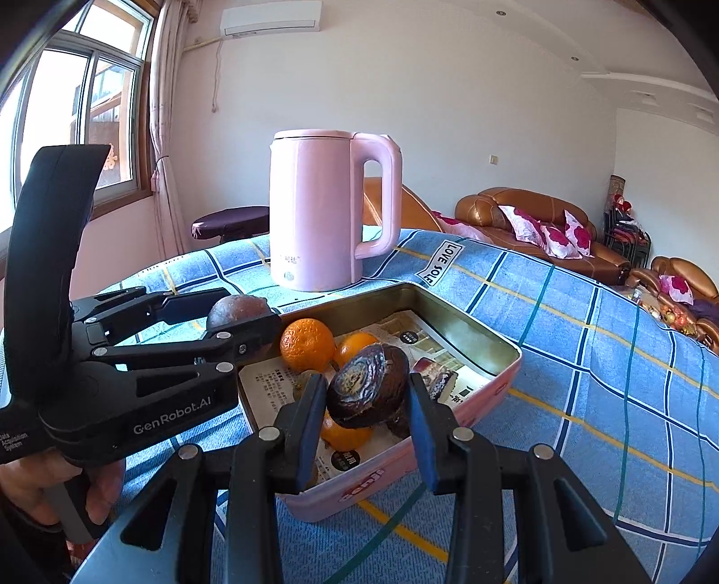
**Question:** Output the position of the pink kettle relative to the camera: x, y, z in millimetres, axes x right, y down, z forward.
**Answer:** (-57, -78, 343)

